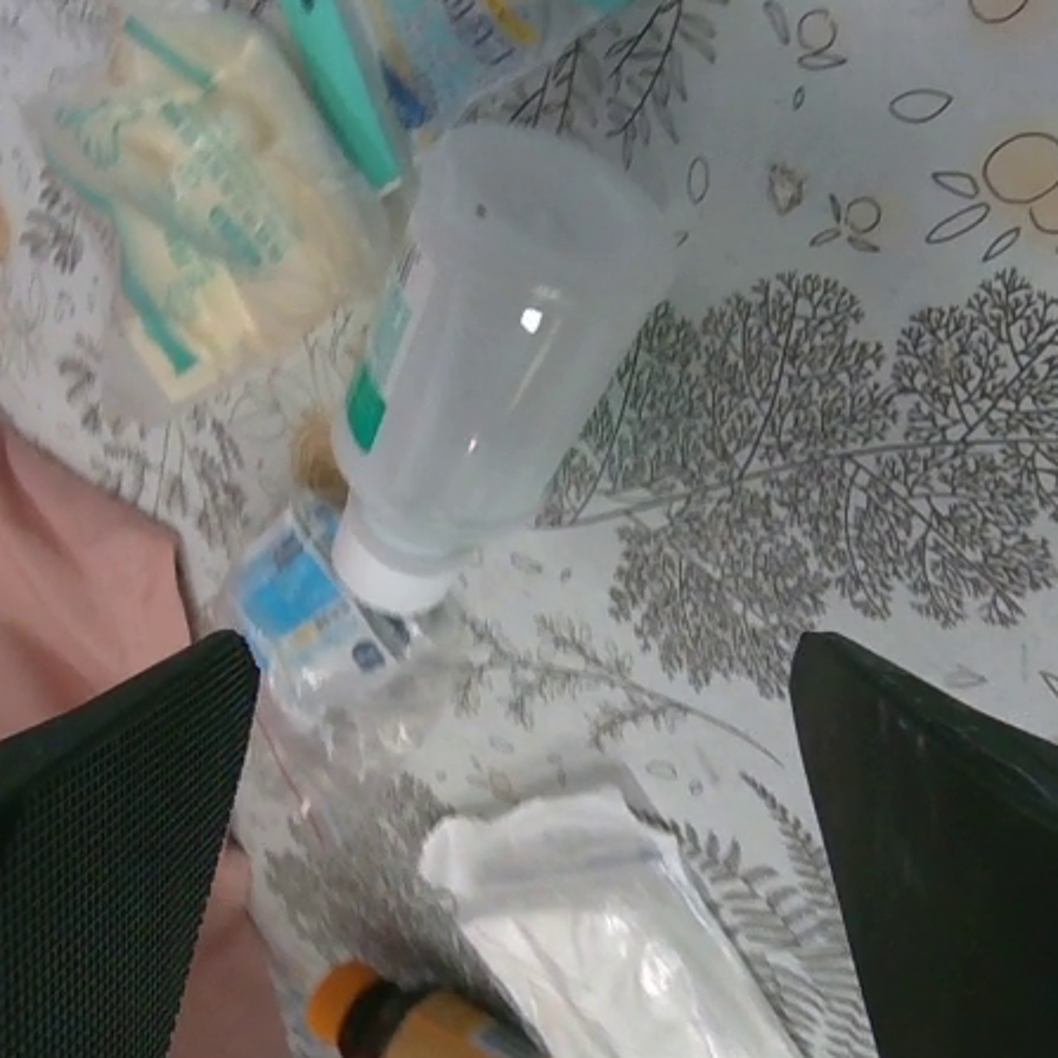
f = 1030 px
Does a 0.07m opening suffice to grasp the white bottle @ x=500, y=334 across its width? yes
